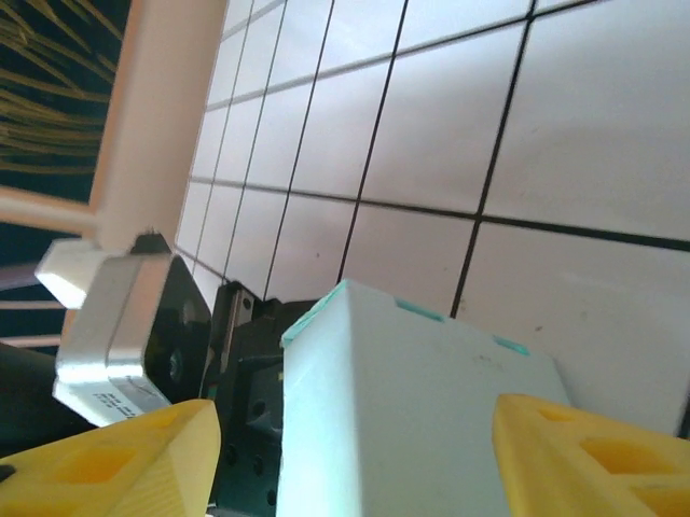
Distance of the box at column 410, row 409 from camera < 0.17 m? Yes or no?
Yes.
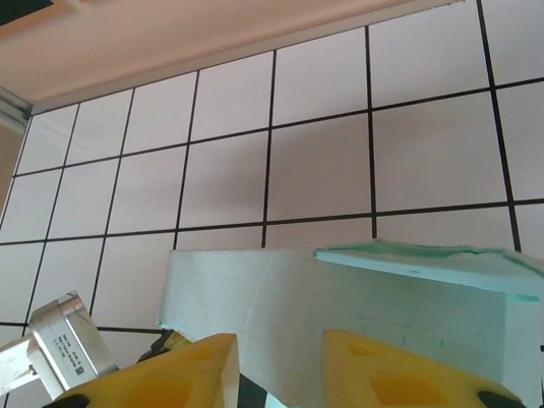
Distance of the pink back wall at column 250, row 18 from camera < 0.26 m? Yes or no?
No.
